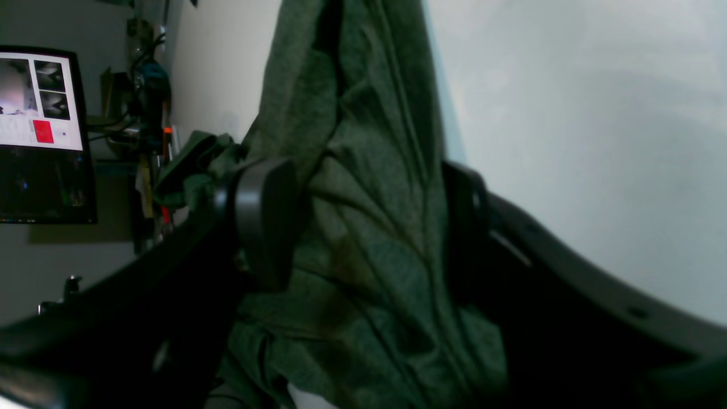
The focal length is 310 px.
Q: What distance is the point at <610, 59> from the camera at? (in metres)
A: Roughly 0.081 metres from the viewpoint.
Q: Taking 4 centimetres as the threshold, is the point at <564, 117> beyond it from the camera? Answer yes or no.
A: Yes.
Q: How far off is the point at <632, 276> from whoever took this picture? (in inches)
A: 3.2 inches or so.
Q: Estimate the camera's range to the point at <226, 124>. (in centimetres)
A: Close to 33.0 centimetres.
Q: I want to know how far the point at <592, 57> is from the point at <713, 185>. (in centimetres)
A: They're about 4.2 centimetres apart.
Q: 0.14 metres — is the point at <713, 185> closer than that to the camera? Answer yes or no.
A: Yes.
